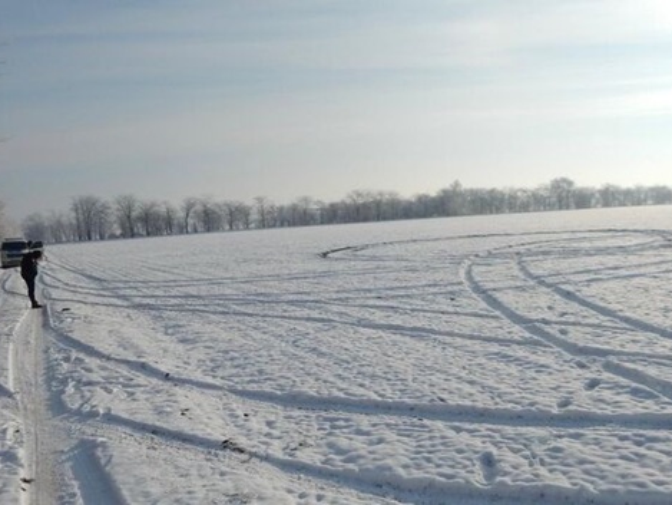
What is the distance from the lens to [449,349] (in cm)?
1113

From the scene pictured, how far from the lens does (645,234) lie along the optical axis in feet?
124

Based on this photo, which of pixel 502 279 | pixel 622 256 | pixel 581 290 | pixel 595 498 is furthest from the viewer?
pixel 622 256

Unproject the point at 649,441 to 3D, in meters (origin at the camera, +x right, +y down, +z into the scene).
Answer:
(3.66, 2.20, 6.31)

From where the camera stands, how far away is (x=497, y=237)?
4522cm

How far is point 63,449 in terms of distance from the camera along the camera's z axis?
727cm

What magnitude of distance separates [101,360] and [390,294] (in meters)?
9.57

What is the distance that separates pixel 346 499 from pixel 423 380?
376cm

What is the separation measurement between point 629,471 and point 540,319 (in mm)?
7724

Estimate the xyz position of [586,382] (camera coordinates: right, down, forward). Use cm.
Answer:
(388, 201, 841)

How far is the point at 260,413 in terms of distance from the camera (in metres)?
8.30

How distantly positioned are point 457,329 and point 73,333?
990 cm

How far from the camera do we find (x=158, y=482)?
20.3ft

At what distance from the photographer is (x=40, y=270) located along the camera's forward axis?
41.5 meters

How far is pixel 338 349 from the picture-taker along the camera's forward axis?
11.9 metres

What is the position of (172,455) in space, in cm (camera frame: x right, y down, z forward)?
(-200, 250, 695)

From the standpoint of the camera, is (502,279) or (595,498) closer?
(595,498)

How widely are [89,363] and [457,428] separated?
26.2 feet

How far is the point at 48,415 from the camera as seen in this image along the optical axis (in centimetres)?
861

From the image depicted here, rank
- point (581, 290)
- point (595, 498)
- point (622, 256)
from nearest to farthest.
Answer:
point (595, 498) < point (581, 290) < point (622, 256)

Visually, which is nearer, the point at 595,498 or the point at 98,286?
the point at 595,498

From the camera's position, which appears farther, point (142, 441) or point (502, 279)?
point (502, 279)

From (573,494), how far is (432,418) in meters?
2.49
